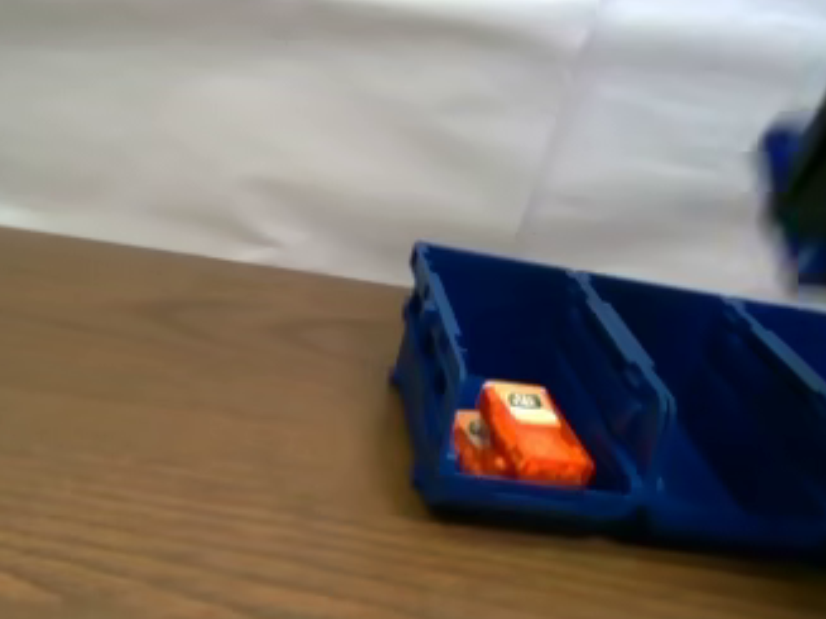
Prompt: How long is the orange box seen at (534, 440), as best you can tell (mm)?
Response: About 62 millimetres.

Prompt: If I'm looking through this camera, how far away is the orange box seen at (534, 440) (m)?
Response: About 0.383 metres.

